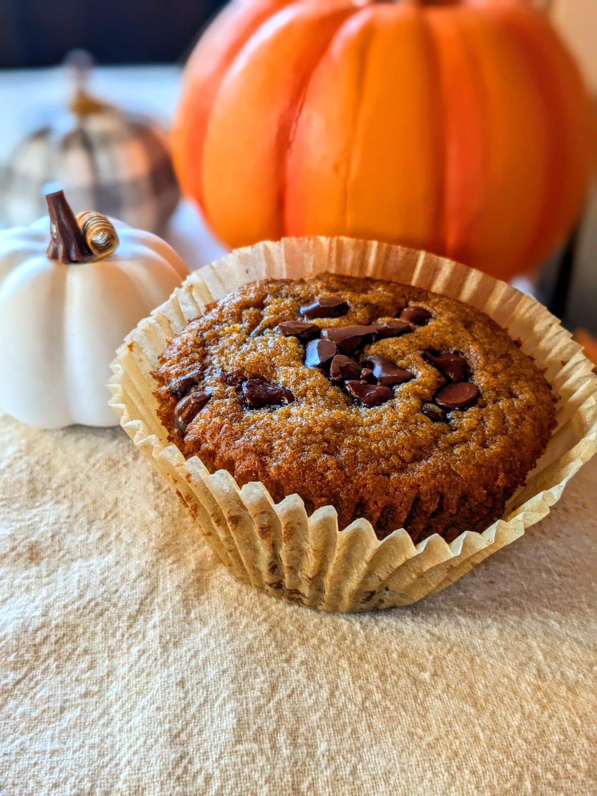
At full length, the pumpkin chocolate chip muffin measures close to 7.2 centimeters.
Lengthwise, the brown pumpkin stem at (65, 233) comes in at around 1.5 centimeters.
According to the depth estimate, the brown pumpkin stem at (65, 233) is 21.1 centimeters from the camera.
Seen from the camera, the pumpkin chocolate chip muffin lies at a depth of 18.6 centimeters.
